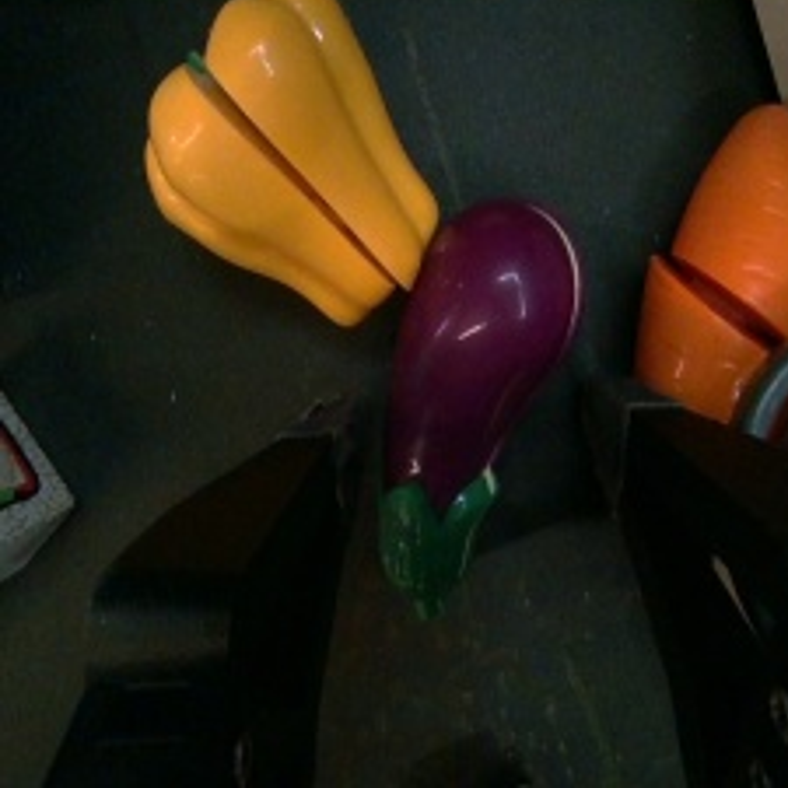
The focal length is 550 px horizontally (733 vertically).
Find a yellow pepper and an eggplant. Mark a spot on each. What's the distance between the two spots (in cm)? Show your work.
Yellow pepper: at (288, 145), depth ~ 10.9 cm
Eggplant: at (481, 341), depth ~ 12.0 cm
Offset in the image plane ~ 4.8 cm
Depth offset = 12.0 - 10.9 = 1.1 cm
Straight-line distance = sqrt(offset in the image plane**2 + depth offset**2) = sqrt(4.8**2 + 1.1**2) = 4.9 cm
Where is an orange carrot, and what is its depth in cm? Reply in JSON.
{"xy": [730, 243], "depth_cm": 12.8}
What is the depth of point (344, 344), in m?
0.15
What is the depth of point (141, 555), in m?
0.08
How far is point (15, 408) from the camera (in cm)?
15.3
